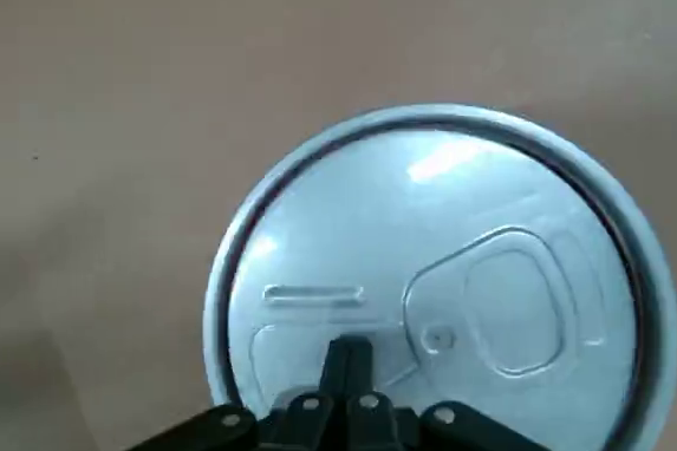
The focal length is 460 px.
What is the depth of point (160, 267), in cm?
38.2
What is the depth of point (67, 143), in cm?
38.6
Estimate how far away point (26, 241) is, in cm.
39.2
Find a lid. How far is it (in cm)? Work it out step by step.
Pixel: (427, 235)
Edge pixels: (226, 239), (634, 303)
Size in pixels = sqrt((634 - 226)^2 + (303 - 239)^2) = 413 px
True size ≈ 14.4 cm
Depth = focal length * true size / size in pixels = 460 * 14.4 / 413 = 16.0 cm
